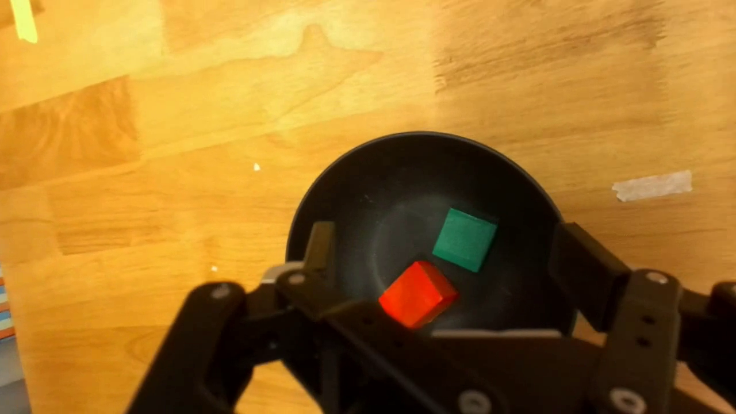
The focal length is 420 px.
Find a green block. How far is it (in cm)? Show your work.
Pixel: (468, 232)
Endpoints: (441, 230), (488, 249)
Span in pixels = √((488 − 441)² + (249 − 230)²) = 51 px
Real span ≈ 3.3 cm
Distance from the camera = focal length × real span ÷ span in pixels = 420 × 3.3 ÷ 51 = 27.2 cm
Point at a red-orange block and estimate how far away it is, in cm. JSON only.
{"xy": [420, 295], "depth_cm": 26.5}
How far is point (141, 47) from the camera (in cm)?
37.6
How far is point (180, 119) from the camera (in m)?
0.369
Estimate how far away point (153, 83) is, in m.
0.375
